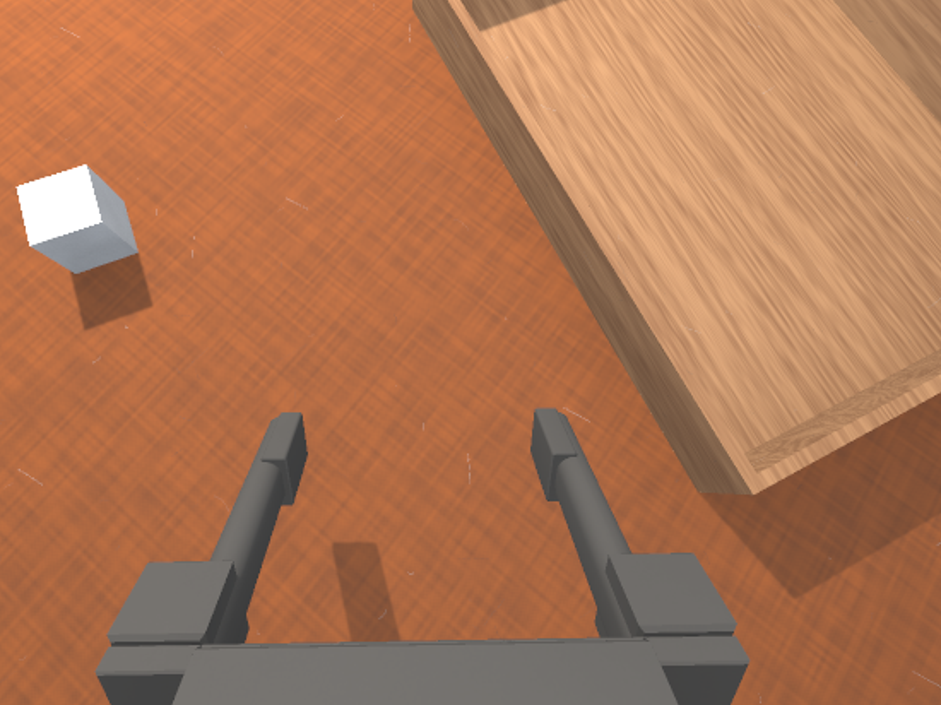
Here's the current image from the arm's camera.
How far does the arm still need to advance before the fingertips are even with the block in millimeters? Answer in JSON. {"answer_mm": 66}
State whether the block appears left or right of the gripper. Answer in JSON. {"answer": "left"}
Compare the tray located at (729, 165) and pixel (827, 428): which is nearer the fingertips? Answer in JSON. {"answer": "pixel (827, 428)"}
how much do we shift the wrist sideways to center the fingers on pixel (19, 254)
Report lengths in millimeters. Answer in JSON. Count right as positive. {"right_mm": -196}
